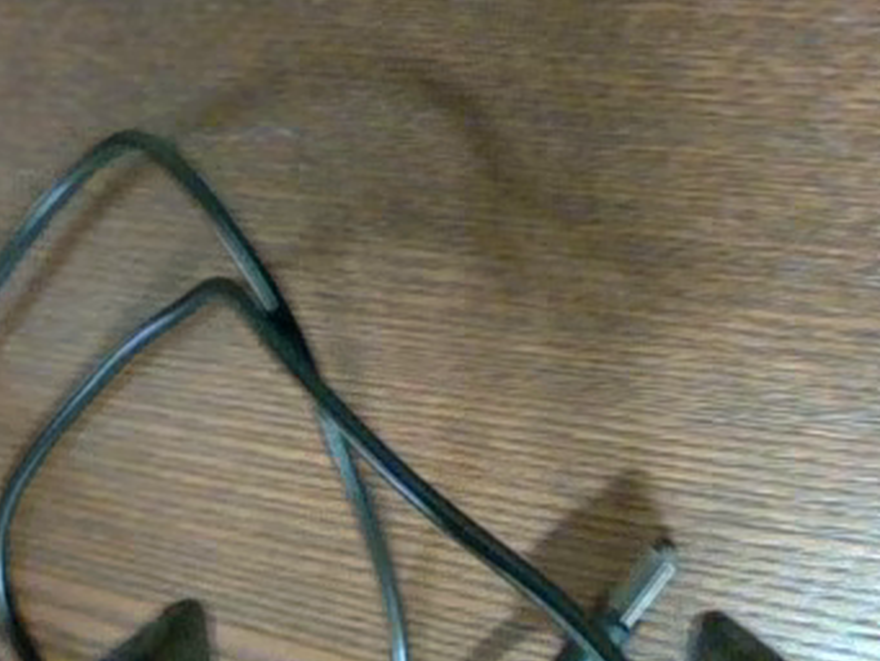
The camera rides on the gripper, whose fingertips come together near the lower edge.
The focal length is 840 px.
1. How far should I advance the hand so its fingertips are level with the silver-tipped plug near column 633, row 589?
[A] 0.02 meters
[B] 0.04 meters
B
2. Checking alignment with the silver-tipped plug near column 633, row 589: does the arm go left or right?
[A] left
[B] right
B
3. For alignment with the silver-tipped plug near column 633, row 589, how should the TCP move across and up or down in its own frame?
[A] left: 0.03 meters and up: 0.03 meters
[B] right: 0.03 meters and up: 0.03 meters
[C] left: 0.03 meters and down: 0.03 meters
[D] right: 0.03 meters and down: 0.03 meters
D
